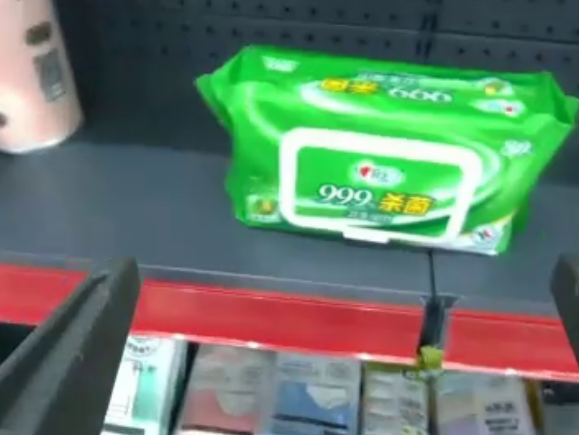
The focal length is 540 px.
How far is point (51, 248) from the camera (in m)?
0.353
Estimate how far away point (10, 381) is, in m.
0.086
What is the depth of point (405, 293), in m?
0.338
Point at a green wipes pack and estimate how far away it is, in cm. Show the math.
Pixel: (394, 151)
Opposite edges: (233, 136), (543, 165)
Apparent size = sqrt((543 - 233)**2 + (165 - 136)**2) = 311 px
True size ~ 17.9 cm
Depth = focal length * true size / apparent size = 540 * 17.9 / 311 = 31.1 cm
